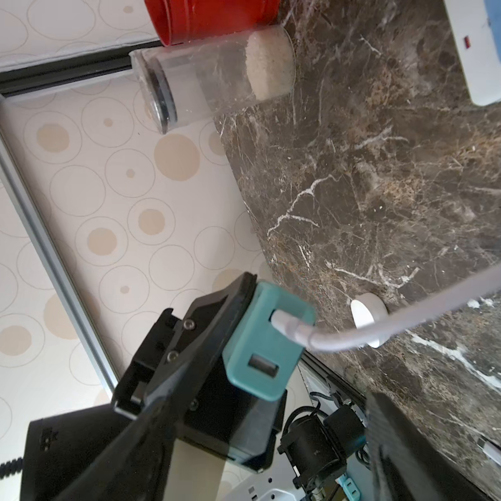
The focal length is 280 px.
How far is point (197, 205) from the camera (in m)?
0.69
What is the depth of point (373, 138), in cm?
24.4
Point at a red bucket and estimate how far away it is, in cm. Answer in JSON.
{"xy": [184, 19], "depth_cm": 25.2}
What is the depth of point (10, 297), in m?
0.57
